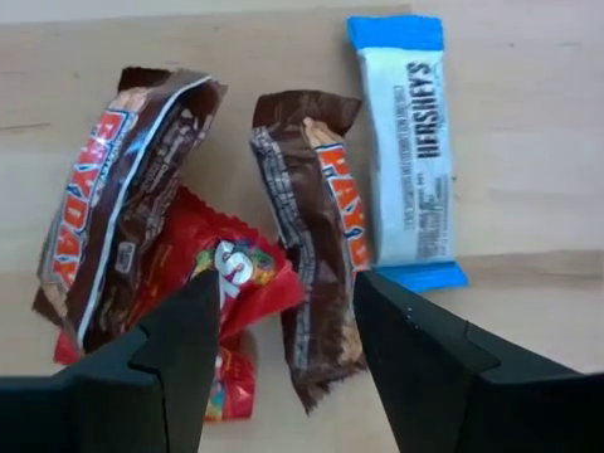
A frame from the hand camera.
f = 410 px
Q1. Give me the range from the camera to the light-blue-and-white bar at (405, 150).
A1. From where the picture was taken, the light-blue-and-white bar at (405, 150) is about 132mm away.

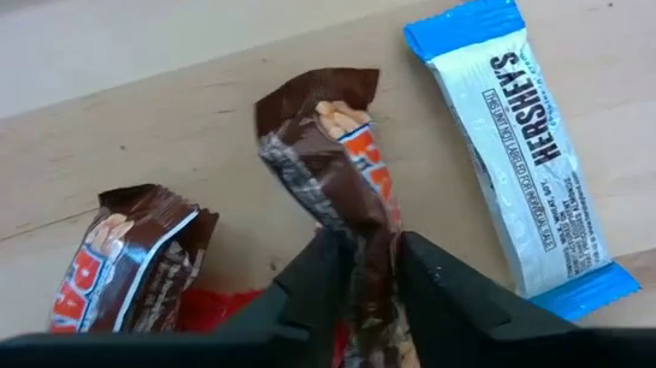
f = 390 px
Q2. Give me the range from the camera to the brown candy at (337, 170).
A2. From where the picture was taken, the brown candy at (337, 170) is about 91mm away.

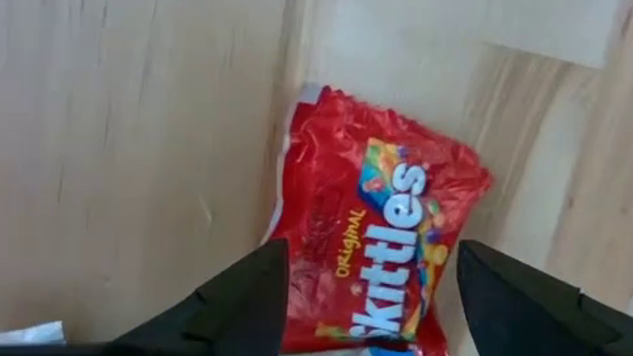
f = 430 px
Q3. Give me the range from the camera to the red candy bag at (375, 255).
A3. From where the picture was taken, the red candy bag at (375, 255) is about 115mm away.

